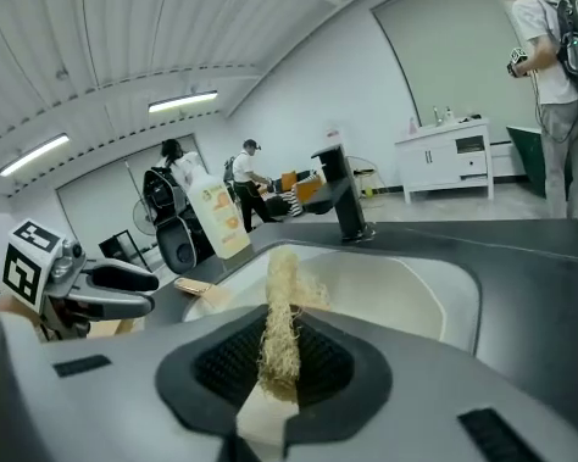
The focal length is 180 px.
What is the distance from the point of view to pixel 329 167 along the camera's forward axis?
1.033 feet

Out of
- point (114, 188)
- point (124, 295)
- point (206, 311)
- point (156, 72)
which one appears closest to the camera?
point (124, 295)

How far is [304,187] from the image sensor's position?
10.669 feet

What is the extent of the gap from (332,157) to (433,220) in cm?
183.8

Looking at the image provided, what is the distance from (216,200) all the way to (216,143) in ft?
15.050

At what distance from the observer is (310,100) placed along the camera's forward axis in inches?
107.15

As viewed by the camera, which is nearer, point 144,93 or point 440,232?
point 440,232

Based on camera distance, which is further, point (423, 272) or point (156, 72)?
point (156, 72)

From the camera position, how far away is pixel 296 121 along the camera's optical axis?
3112 mm

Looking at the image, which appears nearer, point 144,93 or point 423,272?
point 423,272

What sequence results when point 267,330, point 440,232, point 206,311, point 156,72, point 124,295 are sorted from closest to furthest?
1. point 267,330
2. point 124,295
3. point 440,232
4. point 206,311
5. point 156,72

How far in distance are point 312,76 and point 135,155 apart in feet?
13.063

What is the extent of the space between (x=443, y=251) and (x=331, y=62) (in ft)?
10.656

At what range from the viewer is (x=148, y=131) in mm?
3174

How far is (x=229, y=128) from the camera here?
4329 mm

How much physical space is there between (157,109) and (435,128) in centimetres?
373.9

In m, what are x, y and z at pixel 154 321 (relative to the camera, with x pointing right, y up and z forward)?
(-0.296, -0.207, 0.333)

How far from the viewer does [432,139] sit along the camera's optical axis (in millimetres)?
1547

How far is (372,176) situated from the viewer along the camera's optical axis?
8.905 feet

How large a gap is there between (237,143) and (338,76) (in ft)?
10.192

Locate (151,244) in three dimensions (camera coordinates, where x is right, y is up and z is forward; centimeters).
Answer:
(-298.9, -33.5, 344.7)

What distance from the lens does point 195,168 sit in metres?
0.451

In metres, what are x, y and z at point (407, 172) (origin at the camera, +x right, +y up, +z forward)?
(1.427, 0.678, 1.925)
